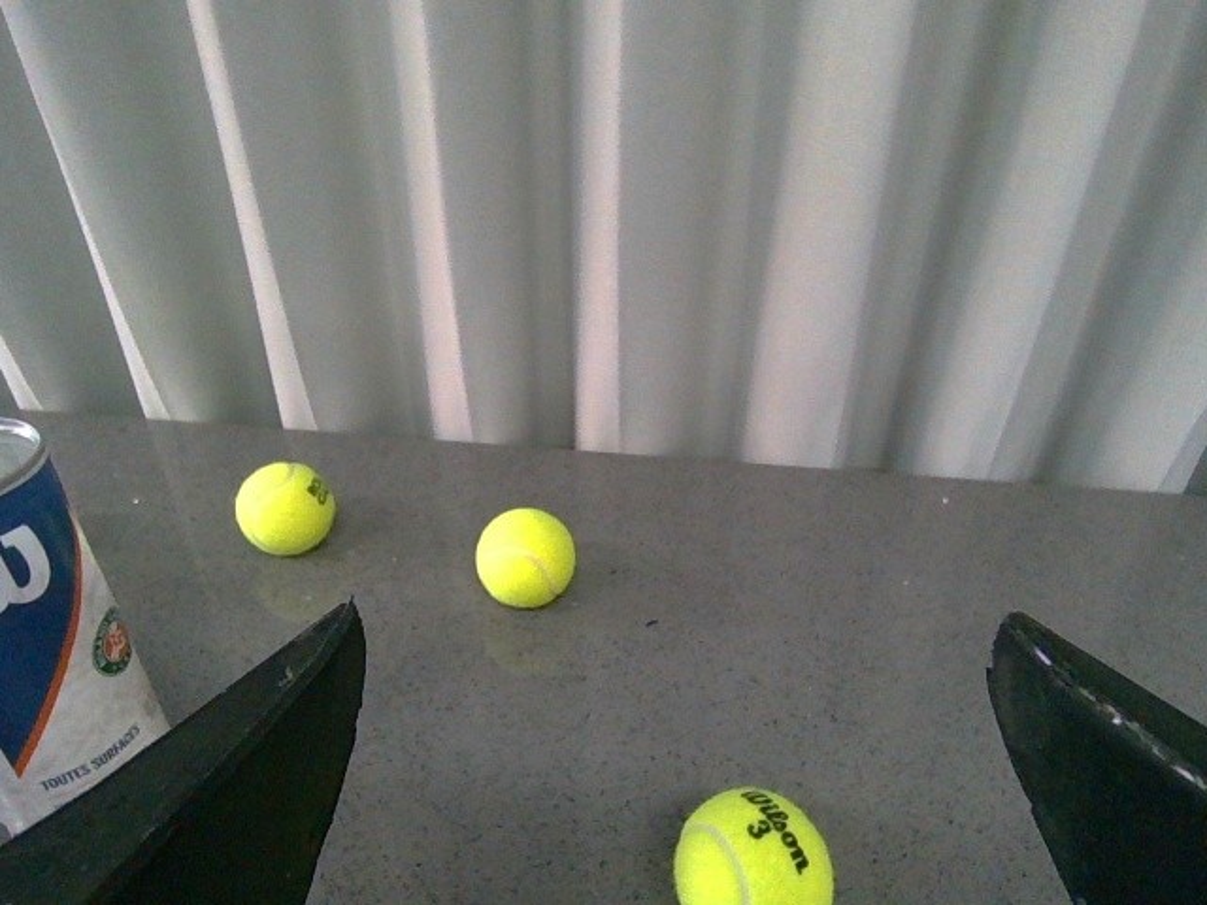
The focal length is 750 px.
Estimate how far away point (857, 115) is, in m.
0.543
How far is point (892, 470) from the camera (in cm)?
71.8
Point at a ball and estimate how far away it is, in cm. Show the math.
Pixel: (753, 855)
Endpoints: (676, 845), (826, 845)
Span in the image = 826 - 676 = 150 px
Real span ≈ 6.4 cm
Distance = focal length × real span / span in the image = 750 × 6.4 / 150 = 32.0 cm
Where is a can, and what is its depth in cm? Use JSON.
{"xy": [48, 643], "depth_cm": 26.1}
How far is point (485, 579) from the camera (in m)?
0.507
